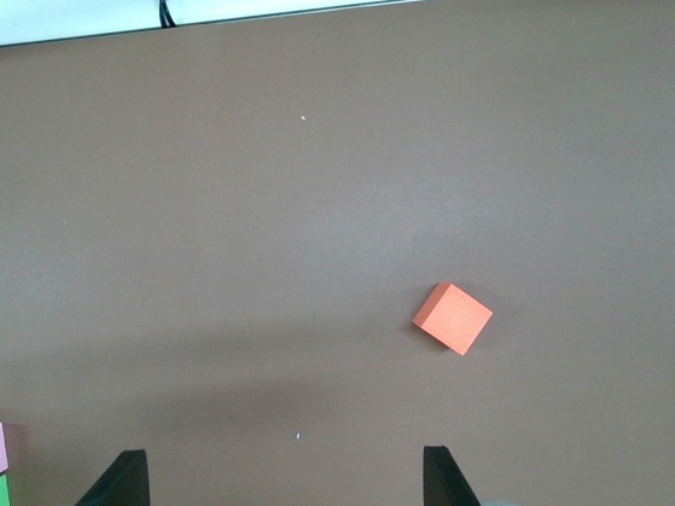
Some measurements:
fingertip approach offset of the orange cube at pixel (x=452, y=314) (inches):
14.6
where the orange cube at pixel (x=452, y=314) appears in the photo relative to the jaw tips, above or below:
above
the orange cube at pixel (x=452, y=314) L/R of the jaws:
right
